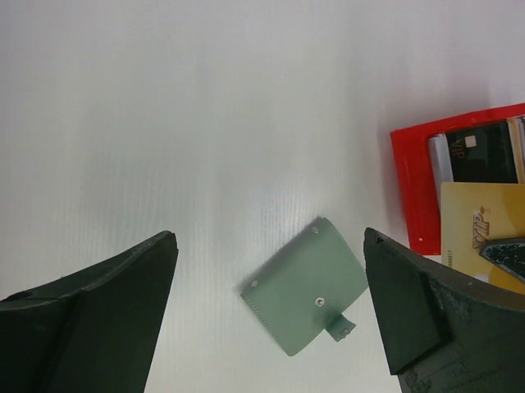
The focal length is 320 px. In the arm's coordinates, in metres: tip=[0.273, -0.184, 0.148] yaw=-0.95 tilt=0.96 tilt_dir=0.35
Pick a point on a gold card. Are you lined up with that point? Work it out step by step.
Gold card: pixel (480, 212)
Going straight down, the gripper lands at: (218, 225)
Gap right in the picture: about 0.168 m
Gap up in the picture: about 0.010 m
Picture right, in the arm's axes = (cos(yaw), sin(yaw)) = (cos(-0.95), sin(-0.95)) = (0.582, -0.813)
Picture up, in the arm's axes = (-sin(yaw), cos(yaw)) = (0.813, 0.582)
Move = gap right * picture right + gap up * picture up = 0.168 * (0.582, -0.813) + 0.010 * (0.813, 0.582) = (0.106, -0.131) m
New position = tip + move = (0.273, -0.184) + (0.106, -0.131) = (0.379, -0.315) m
Distance to move = sqrt(0.106^2 + (-0.131)^2) = 0.169 m
Lined up (within 0.02 m)? 0.169 >= 0.02, so no
